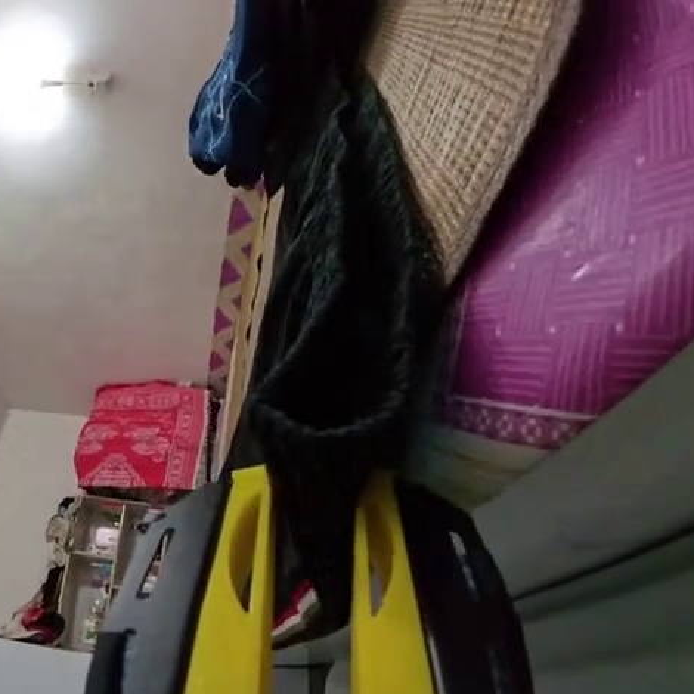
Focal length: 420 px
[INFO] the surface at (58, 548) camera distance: 228 centimeters
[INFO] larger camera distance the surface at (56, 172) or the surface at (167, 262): the surface at (167, 262)
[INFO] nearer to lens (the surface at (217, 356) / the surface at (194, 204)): the surface at (194, 204)
